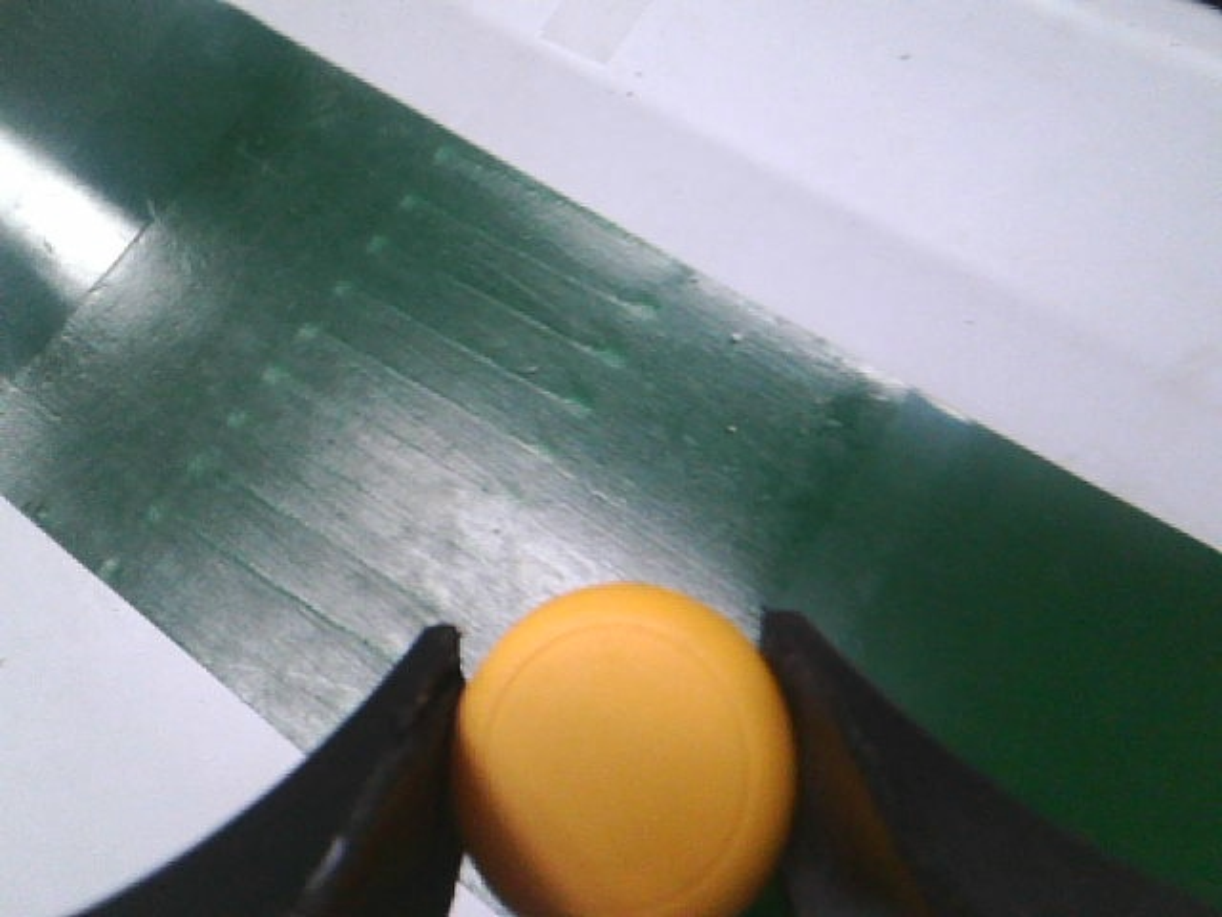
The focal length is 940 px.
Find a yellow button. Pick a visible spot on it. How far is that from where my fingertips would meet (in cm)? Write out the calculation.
Where the fingertips would meet: at (628, 694), depth ≈ 11.7 cm
Yellow button: at (625, 740), depth ≈ 9.8 cm
Ahead = object depth - fingertip depth = 9.8 - 11.7 = -1.9 cm
Right of the fingertips ≈ -0.1 cm
Down from the fingertips ≈ 0.0 cm
Straight-line distance = √(ahead² + right² + down²) = √((-1.9)² + (-0.1)² + 0.0²) = 1.9 cm
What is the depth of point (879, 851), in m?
0.07
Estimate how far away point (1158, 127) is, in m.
0.31
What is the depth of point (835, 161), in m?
0.32
